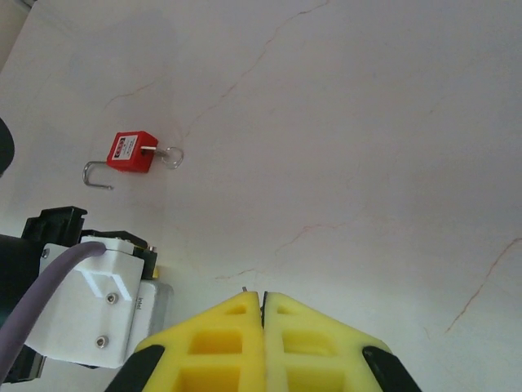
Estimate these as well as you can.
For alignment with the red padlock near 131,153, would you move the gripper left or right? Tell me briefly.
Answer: Left, judging by the image.
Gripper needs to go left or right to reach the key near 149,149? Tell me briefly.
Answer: I'm going with left.
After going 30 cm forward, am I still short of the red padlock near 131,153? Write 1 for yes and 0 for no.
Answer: 0
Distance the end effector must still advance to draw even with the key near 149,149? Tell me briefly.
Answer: Estimated 23.7 cm.
